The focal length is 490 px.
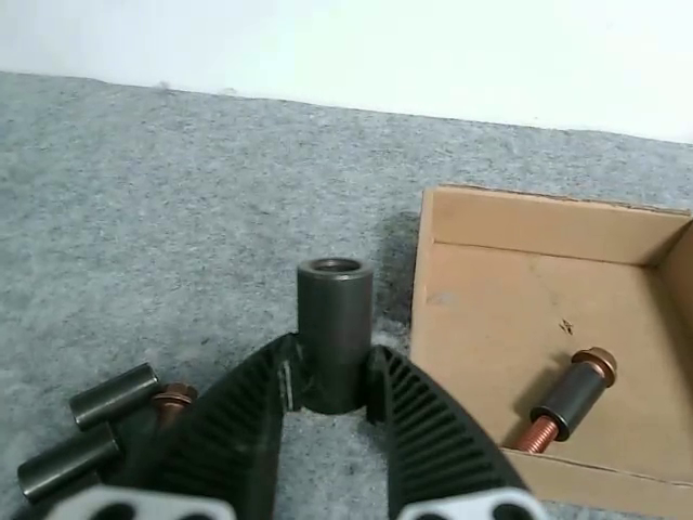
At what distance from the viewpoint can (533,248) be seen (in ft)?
0.989

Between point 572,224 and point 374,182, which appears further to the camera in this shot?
point 374,182

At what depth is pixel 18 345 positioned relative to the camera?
242mm

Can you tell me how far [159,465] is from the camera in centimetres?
7.8

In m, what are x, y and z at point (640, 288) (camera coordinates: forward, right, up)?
(0.285, 0.164, -0.016)

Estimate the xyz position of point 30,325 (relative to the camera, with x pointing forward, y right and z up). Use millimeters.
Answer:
(251, -169, -33)

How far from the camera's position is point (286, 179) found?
14.09 inches

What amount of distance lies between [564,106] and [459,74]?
3.76 inches

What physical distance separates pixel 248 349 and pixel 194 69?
0.313 m

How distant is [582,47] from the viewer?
0.390 meters

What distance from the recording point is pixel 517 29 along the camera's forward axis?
0.388m

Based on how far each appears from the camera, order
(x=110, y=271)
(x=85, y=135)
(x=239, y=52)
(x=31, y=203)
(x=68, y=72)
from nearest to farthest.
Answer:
(x=110, y=271), (x=31, y=203), (x=85, y=135), (x=239, y=52), (x=68, y=72)

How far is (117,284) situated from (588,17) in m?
0.383

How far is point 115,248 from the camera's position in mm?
297

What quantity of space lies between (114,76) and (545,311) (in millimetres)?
436

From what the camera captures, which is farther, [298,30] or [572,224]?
[298,30]

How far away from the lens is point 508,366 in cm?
24.2

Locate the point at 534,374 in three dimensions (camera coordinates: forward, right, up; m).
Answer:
(0.239, 0.086, -0.056)

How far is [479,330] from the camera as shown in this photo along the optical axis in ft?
0.847

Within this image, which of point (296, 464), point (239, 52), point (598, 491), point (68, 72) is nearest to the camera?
point (598, 491)

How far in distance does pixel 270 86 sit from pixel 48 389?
318 mm

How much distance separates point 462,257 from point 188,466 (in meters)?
0.242
